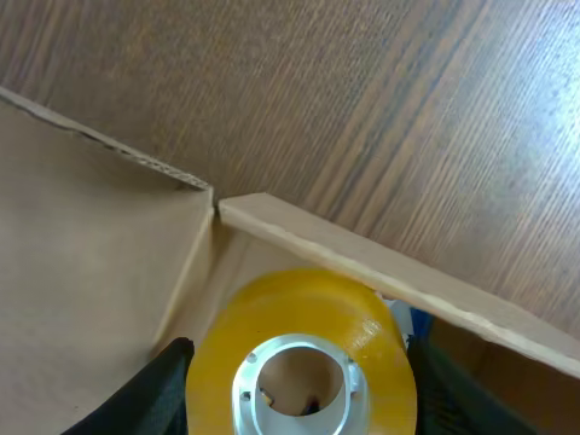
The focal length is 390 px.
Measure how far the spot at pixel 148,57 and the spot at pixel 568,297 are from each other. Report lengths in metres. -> About 0.238 m.
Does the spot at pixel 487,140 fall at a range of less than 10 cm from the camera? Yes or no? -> No.
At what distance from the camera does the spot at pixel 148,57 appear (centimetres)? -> Maybe 19.1 cm.
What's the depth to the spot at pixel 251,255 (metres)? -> I'd say 0.196 m.
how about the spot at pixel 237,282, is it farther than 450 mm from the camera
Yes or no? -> No.
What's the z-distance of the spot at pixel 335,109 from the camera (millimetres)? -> 188 mm or so.
